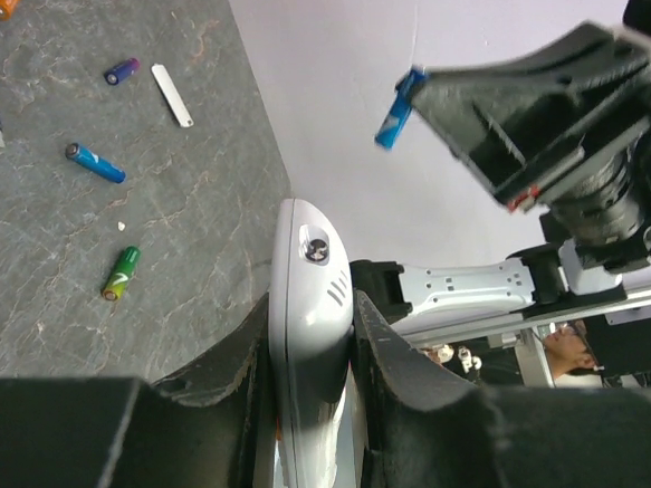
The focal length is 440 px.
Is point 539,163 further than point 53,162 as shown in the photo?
No

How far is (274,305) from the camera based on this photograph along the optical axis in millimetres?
93

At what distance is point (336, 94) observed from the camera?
0.736m

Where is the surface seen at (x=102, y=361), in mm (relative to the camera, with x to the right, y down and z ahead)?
(-134, 70, 259)

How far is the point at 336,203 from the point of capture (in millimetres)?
807

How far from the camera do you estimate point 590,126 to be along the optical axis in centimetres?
23.4

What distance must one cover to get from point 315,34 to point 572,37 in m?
0.537

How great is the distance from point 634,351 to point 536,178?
884 millimetres

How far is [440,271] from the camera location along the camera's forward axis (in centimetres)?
52.7

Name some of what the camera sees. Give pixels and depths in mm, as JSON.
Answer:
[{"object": "remote control", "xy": [306, 261], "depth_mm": 98}]

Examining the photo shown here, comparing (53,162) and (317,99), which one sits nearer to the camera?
(53,162)

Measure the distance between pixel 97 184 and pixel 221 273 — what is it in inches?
6.50

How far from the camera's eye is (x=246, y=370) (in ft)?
0.272

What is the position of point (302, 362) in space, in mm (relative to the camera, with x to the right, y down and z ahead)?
(-5, 25, 94)

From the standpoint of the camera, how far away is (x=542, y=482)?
1.21 inches

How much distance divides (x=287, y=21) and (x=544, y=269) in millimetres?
539

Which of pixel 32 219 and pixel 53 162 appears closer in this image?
pixel 32 219

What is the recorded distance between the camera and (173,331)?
33.4cm
